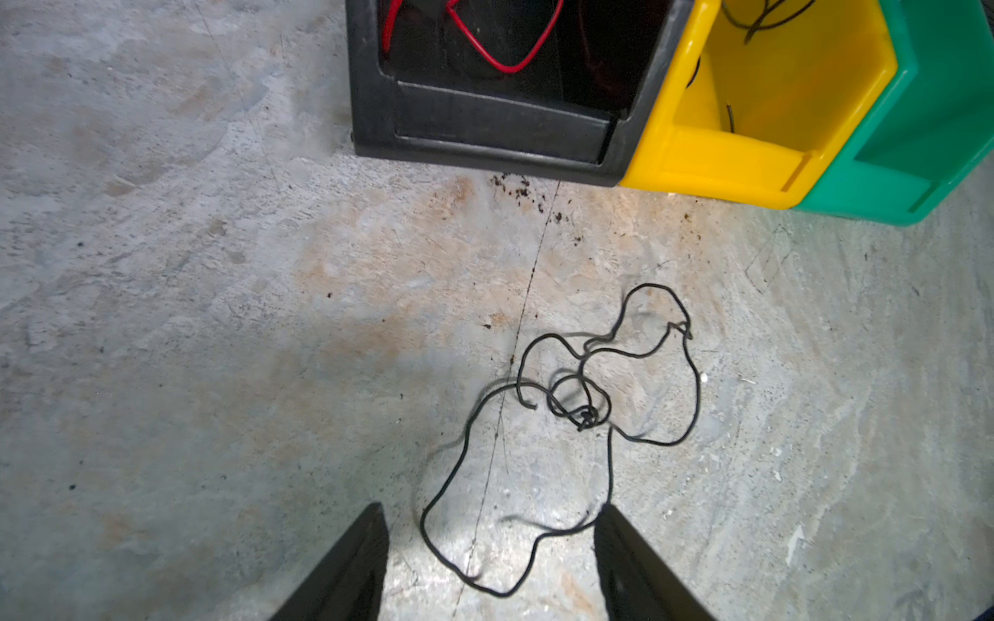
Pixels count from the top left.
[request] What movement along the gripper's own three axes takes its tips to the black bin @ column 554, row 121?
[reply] 1.1 inches right; 3.6 inches up; 4.0 inches forward
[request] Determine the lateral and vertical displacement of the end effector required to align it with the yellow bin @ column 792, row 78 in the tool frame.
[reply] 6.8 inches right; 4.4 inches up
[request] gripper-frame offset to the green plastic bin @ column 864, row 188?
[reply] 8.8 inches right; 2.4 inches up; 5.9 inches forward
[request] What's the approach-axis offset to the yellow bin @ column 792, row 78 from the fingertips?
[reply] roughly 6.6 inches
